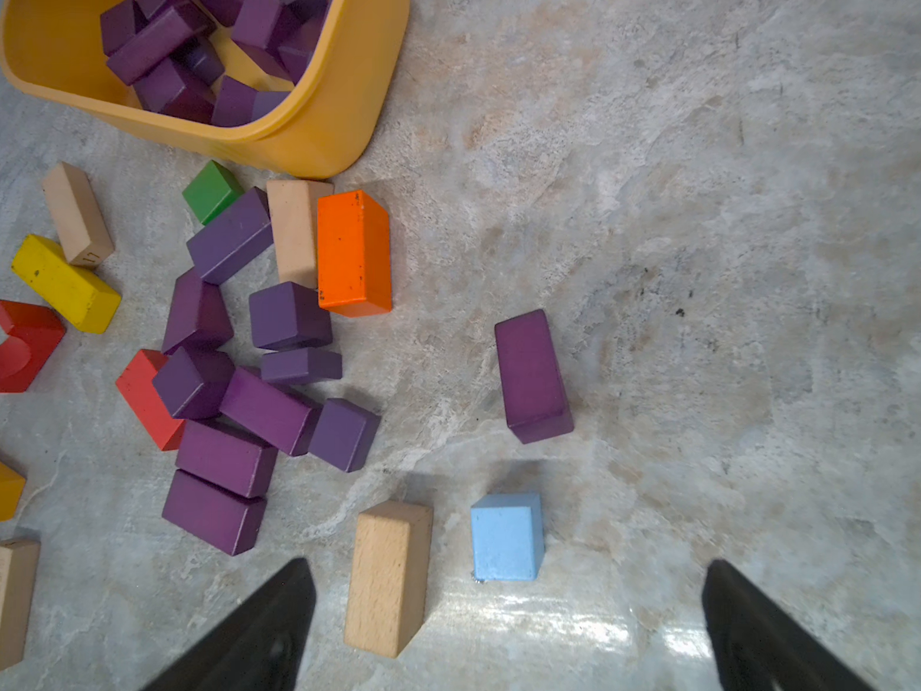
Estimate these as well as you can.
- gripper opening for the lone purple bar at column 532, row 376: 3.2 cm.
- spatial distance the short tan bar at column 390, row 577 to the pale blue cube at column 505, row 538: 6.5 cm.
